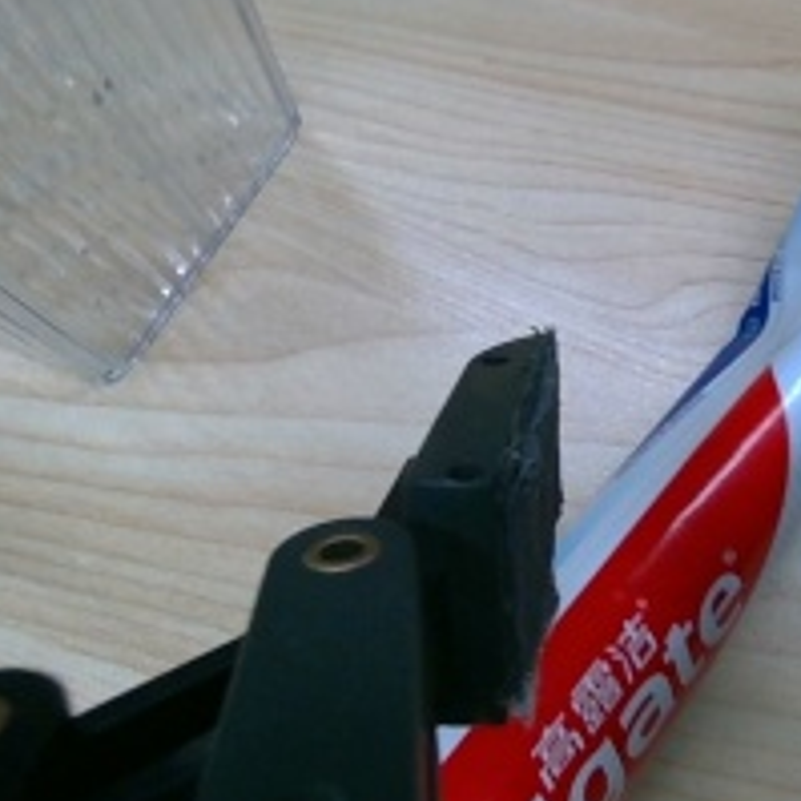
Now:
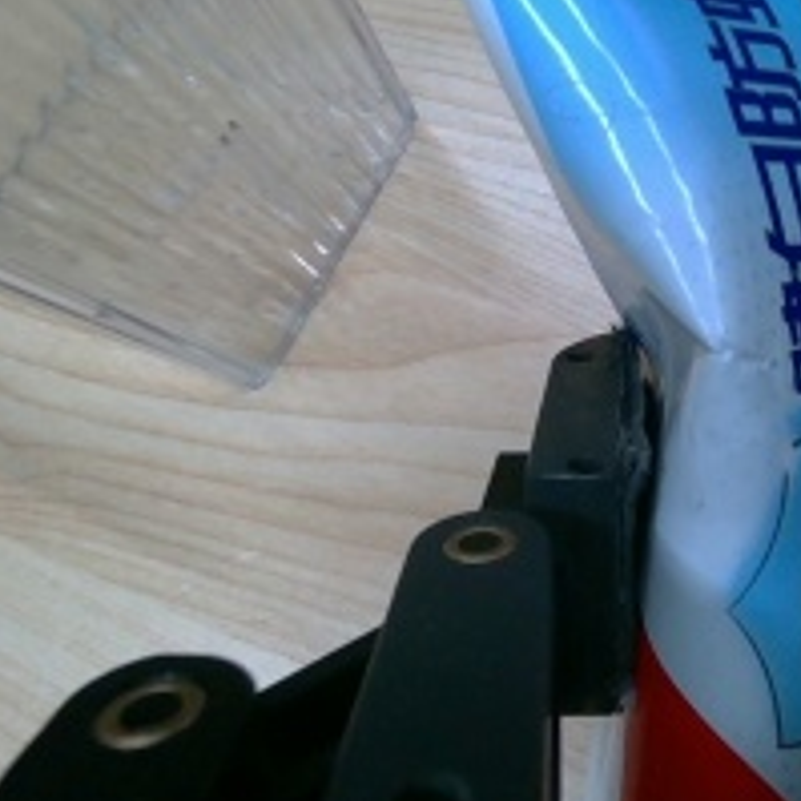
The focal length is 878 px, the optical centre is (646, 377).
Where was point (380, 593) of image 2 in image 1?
[243, 595]
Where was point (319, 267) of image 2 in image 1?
[190, 263]
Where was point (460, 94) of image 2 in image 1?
[347, 103]
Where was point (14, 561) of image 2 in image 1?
out of view
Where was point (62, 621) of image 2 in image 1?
out of view
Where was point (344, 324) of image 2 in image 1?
[213, 318]
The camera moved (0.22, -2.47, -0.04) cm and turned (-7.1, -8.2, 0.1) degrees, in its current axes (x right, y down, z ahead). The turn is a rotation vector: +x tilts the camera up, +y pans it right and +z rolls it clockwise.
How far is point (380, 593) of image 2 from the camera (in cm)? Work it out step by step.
Match in image 1: (243, 595)
Lens distortion: small
Corrected for the turn = (243, 595) rotated by (7.1, 8.2, -0.1) degrees = (394, 475)
Disparity in y = 475 - 593 = -118 px
Pixels from centre = 475 - 377 = 98 px
Depth = (focal length * move down - pixels from centre * move ahead) / disparity = (878 * (-2.47) - 98 * (-0.04)) / (-118) = (-2168.66 - (-3.92)) / (-118) = -2164.74 / (-118) = 18.3 cm
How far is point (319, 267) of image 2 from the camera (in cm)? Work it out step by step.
Match in image 1: (190, 263)
Lens distortion: small
Corrected for the turn = (190, 263) rotated by (7.1, 8.2, -0.1) degrees = (331, 161)
Disparity in y = 161 - 267 = -106 px
Pixels from centre = 161 - 377 = -216 px
Depth = (focal length * move down - pixels from centre * move ahead) / disparity = (878 * (-2.47) - (-216) * (-0.04)) / (-106) = (-2168.66 - 8.64) / (-106) = -2177.3 / (-106) = 20.5 cm
